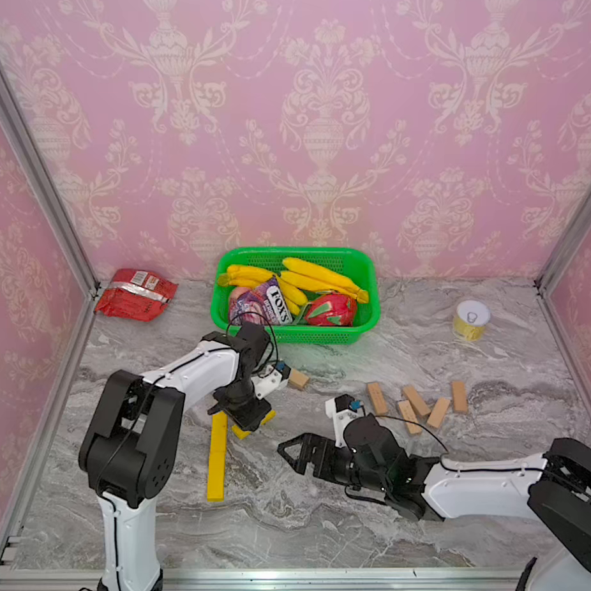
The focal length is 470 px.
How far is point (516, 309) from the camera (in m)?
1.177
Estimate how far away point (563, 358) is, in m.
1.092
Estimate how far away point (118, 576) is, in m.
0.620
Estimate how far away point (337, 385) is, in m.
1.045
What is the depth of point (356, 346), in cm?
111.2
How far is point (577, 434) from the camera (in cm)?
96.0
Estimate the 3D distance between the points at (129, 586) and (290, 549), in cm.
29.5
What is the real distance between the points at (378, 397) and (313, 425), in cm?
15.1
